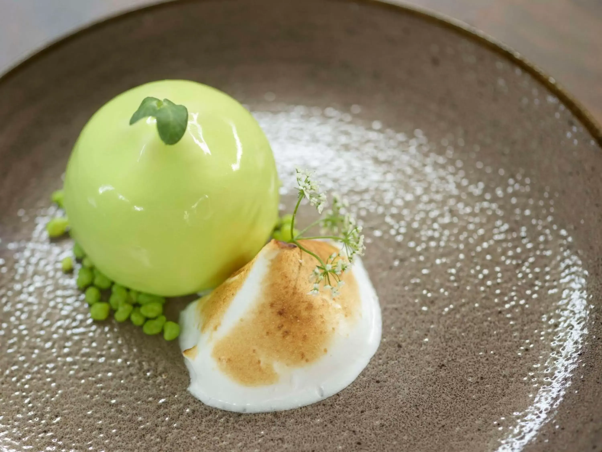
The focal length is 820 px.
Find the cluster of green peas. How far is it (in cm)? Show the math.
Pixel: (118, 294)
Opposite edges: (46, 226), (171, 340)
Size in the image = √((171 − 46)² + (340 − 226)²) = 169 px
Real size ≈ 5.3 cm
Depth = focal length × real size ÷ size in the image = 820 × 5.3 ÷ 169 = 25.7 cm
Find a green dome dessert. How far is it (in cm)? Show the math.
Pixel: (172, 188)
Opposite edges: (98, 268), (242, 107)
Size in the image = √((242 − 98)² + (268 − 107)²) = 216 px
Real size ≈ 6.3 cm
Depth = focal length × real size ÷ size in the image = 820 × 6.3 ÷ 216 = 23.9 cm
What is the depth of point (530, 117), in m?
0.279
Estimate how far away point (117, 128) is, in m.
0.237
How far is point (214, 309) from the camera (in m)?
0.243
